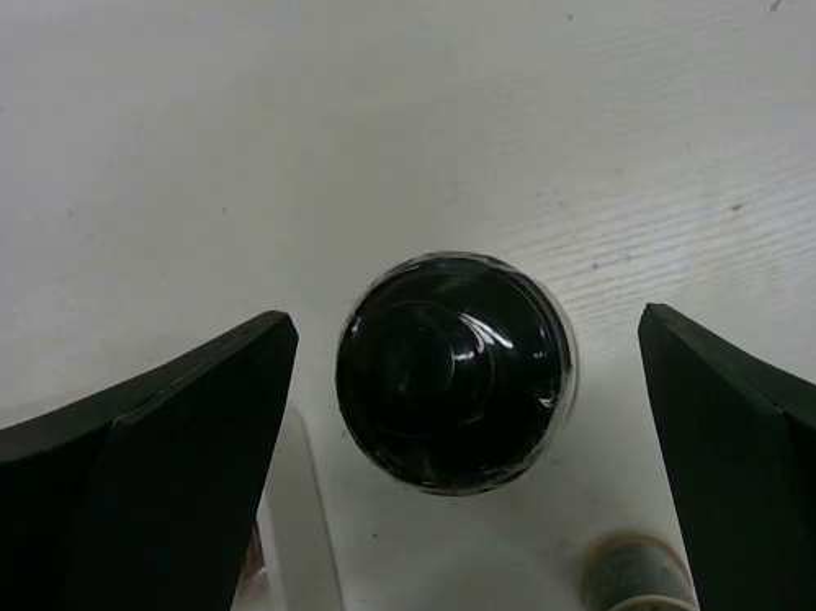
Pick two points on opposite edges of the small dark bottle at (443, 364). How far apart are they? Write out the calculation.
True size: about 4.9 cm
Edge pixels: (359, 305), (550, 440)
Size in the image = sqrt((550 - 359)^2 + (440 - 305)^2) = 234 px
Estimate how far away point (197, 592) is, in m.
0.100
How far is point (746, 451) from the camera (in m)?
0.089
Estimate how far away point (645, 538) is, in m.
0.239
